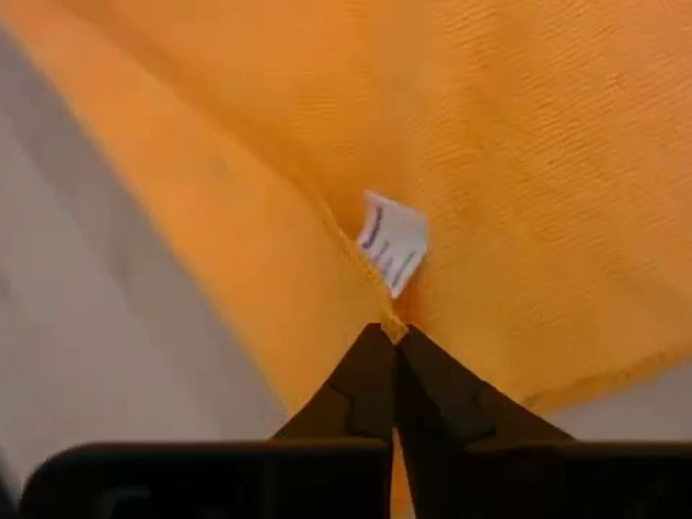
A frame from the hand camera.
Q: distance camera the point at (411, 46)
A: 14.8 cm, roughly.
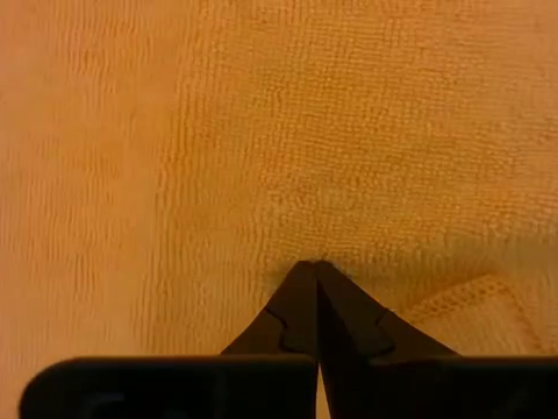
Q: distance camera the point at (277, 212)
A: 10.7 cm, roughly.
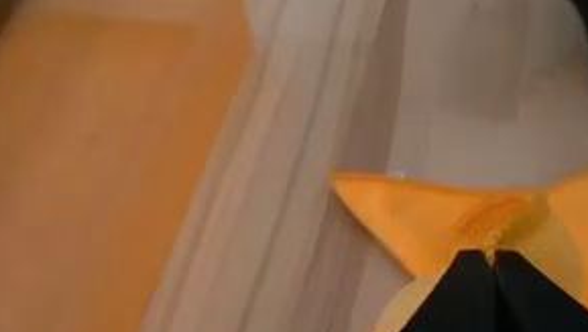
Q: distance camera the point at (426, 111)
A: 37.0 cm, roughly.
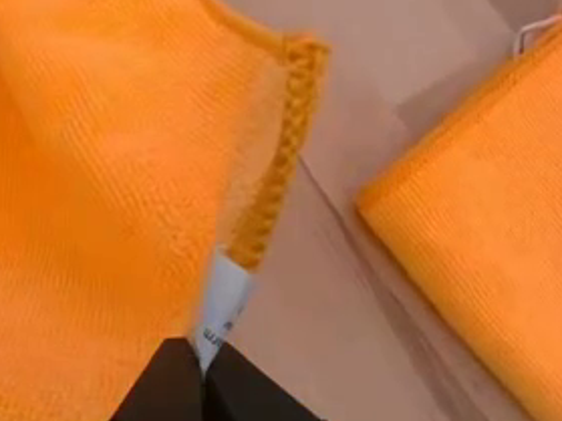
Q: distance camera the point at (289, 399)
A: 8.3 cm, roughly.
